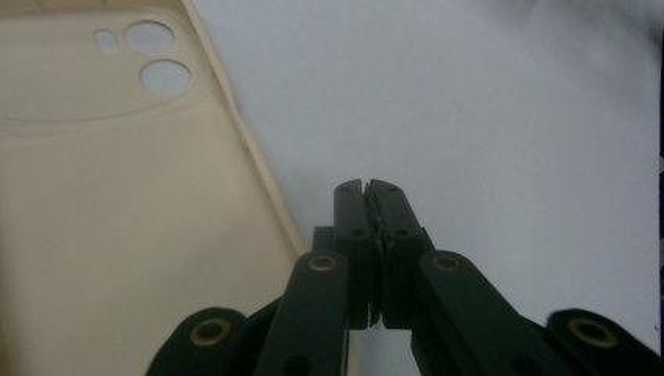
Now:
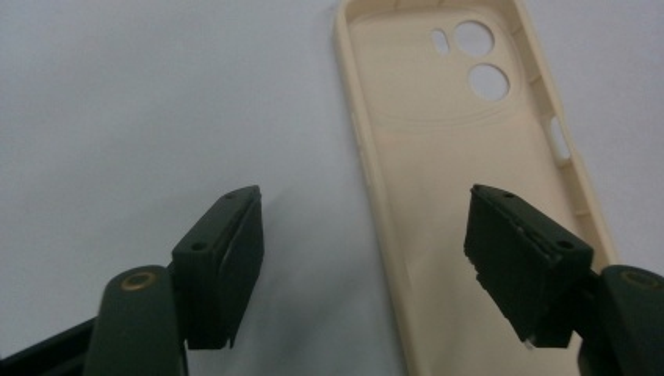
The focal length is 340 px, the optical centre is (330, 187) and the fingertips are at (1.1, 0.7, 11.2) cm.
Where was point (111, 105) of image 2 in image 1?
out of view
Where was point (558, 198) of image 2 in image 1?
[247, 182]
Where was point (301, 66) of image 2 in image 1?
out of view
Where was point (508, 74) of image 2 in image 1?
[190, 68]
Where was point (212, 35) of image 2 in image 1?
out of view
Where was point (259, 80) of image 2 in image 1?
out of view
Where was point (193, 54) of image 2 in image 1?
out of view
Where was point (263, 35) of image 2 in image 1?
out of view
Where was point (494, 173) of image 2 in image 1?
[168, 165]
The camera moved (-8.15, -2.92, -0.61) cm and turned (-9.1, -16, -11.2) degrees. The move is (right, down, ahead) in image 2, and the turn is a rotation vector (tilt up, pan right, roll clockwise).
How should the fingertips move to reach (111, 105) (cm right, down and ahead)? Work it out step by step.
In image 1: out of view, so can't triangulate
Estimated depth ≈ 11.9 cm
Right of the camera = (x − centre x) × depth ÷ focal length = (111 − 330) × 11.9 ÷ 340 = -7.7 cm
Down from the camera = (y − centre y) × depth ÷ focal length = (105 − 187) × 11.9 ÷ 340 = -2.9 cm
From the fingertips = (right, down, depth) − fingertips = (-7.7, -2.9, 11.9) − (1.1, 0.7, 11.2) = (-8.8, -3.6, 0.7) cm
Between the fingers? no
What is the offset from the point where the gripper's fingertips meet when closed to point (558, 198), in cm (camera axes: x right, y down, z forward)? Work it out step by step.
In image 1: (247, 182)
Lens distortion: small
With the camera's turn undone = (247, 182) rotated by (9.1, 16, 11.2) degrees = (350, 122)
Shift in x = 350 − 558 = -208 px
Pixels from centre = 350 − 330 = 20 px
Depth = (focal length × move right − pixels from centre × move ahead) ÷ shift = (340 × (-8.15) − 20 × (-0.61)) ÷ (-208) = (-2771 − (-12.2)) ÷ (-208) = -2758.8 ÷ (-208) = 13.3 cm
Right of the camera = (x − centre x) × depth ÷ focal length = (558 − 330) × 13.3 ÷ 340 = 8.9 cm
Down from the camera = (y − centre y) × depth ÷ focal length = (198 − 187) × 13.3 ÷ 340 = 0.4 cm
From the fingertips = (right, down, depth) − fingertips = (8.9, 0.4, 13.3) − (1.1, 0.7, 11.2) = (7.8, -0.3, 2.1) cm
Between the fingers? no
